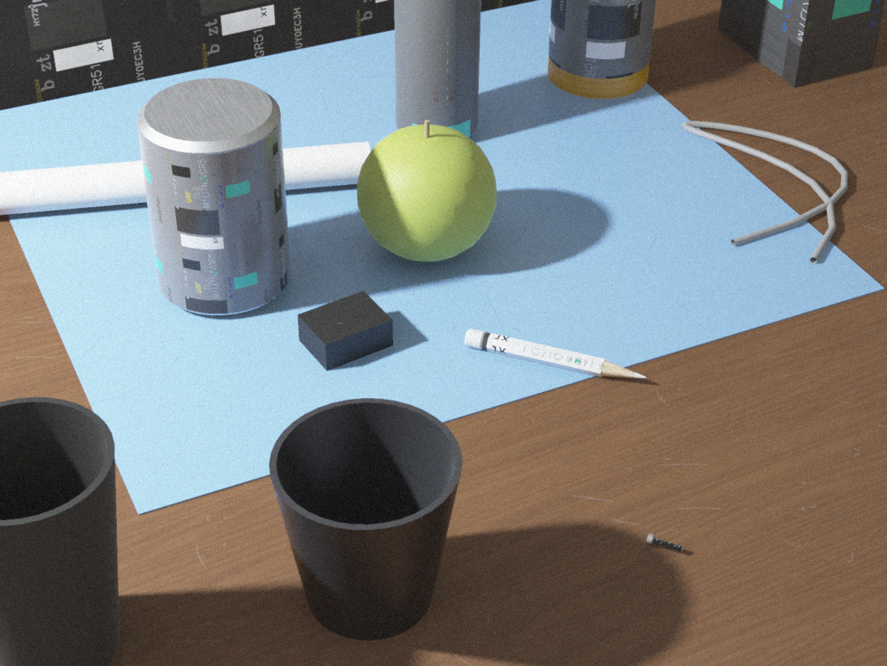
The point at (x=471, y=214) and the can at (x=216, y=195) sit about 0.144 metres from each other.
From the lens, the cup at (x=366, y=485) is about 0.685 metres away.
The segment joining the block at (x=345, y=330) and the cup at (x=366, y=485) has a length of 0.137 metres.
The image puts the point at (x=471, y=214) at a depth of 0.844 metres.
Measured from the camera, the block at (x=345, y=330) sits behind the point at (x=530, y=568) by 0.107 metres.
